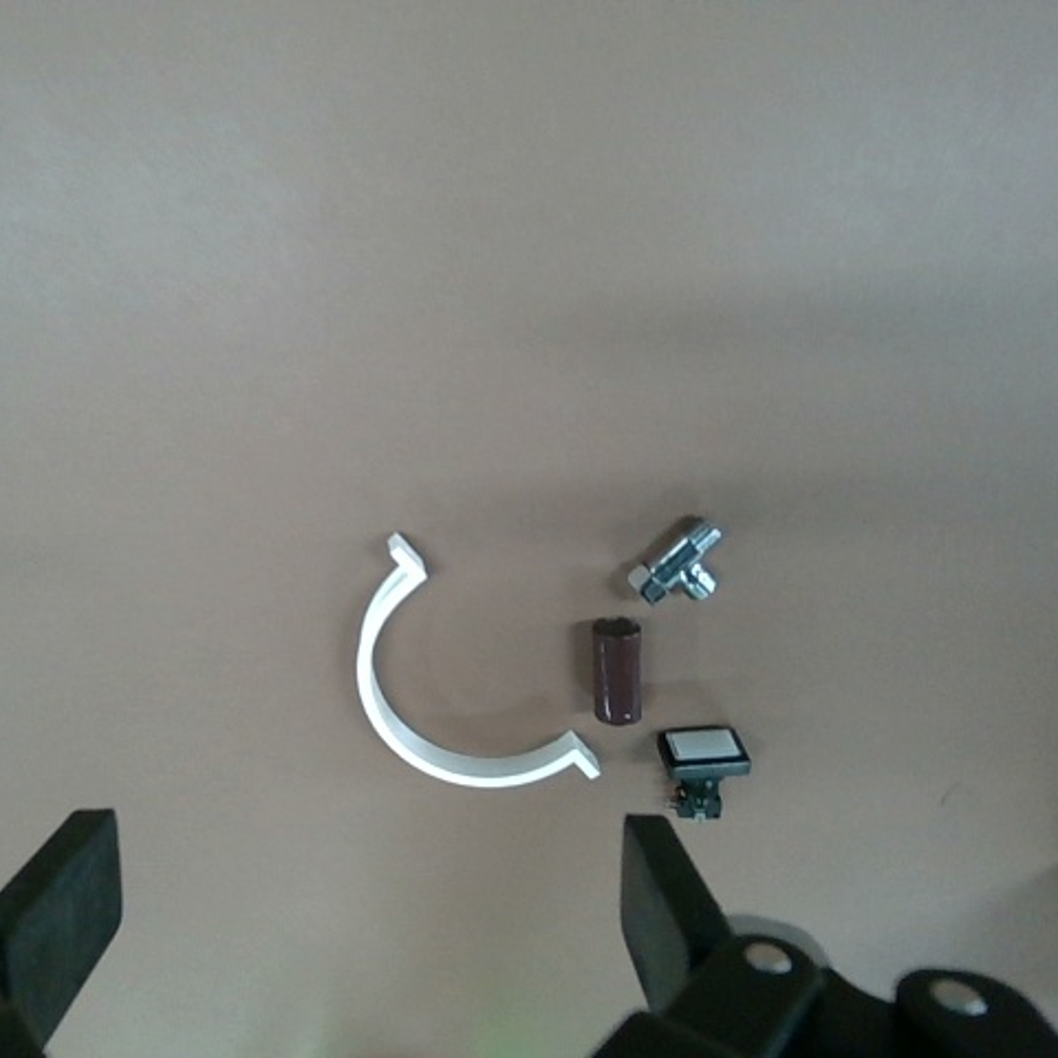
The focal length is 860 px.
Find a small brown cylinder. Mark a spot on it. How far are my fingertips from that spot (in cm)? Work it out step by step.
Where the fingertips would meet: at (369, 861), depth ~ 16.4 cm
Small brown cylinder: at (616, 633), depth ~ 50.8 cm
Ahead = object depth - fingertip depth = 50.8 - 16.4 = 34.4 cm
Right of the fingertips ~ 12.5 cm
Down from the fingertips ~ -0.6 cm
Distance = sqrt(ahead**2 + right**2 + down**2) = sqrt(34.4**2 + 12.5**2 + (-0.6)**2) = 36.6 cm
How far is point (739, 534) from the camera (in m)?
0.514
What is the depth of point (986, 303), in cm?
47.2
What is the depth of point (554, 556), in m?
0.519
